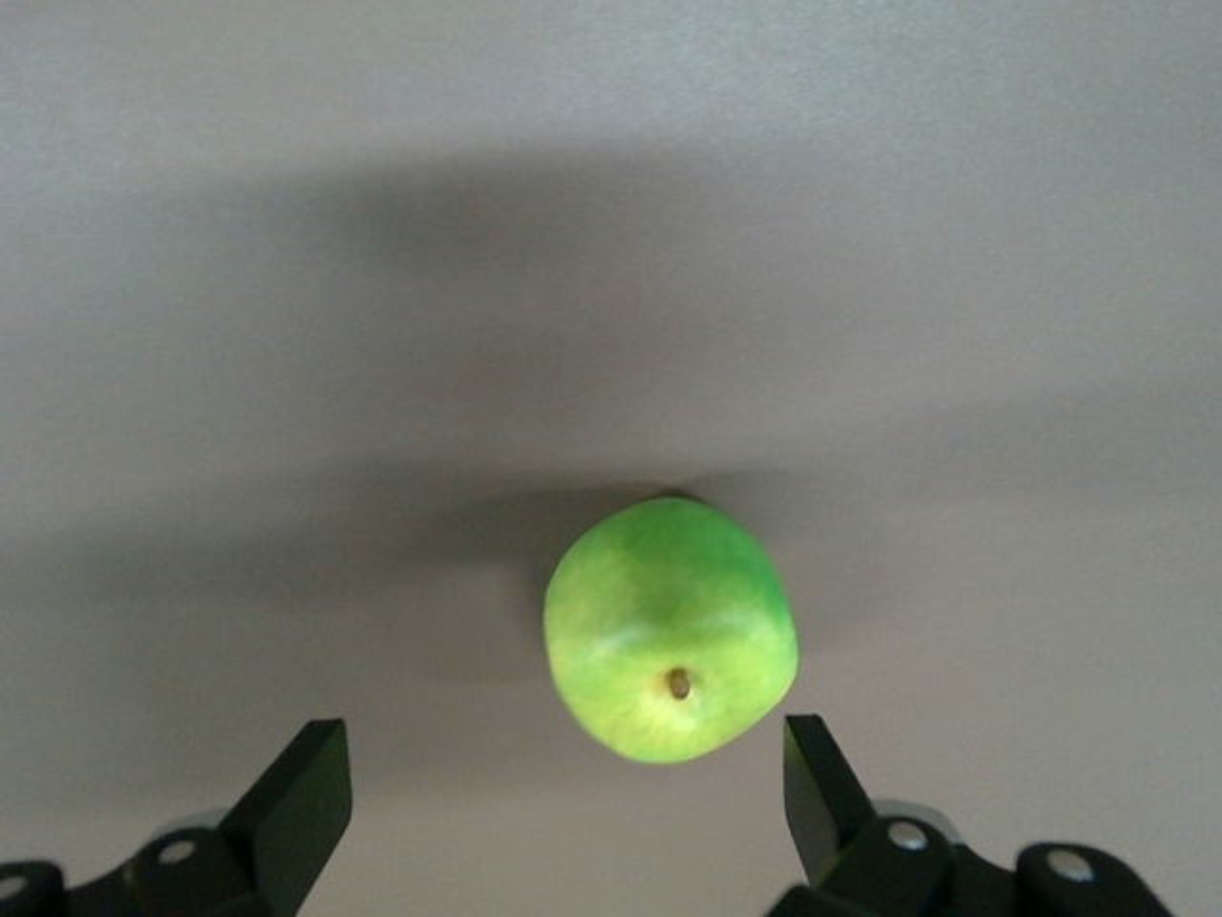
Input: For my lab report, what is the width of the green apple? A rough figure will do.
Output: To fit around the green apple, the fingers should spread 3 inches.
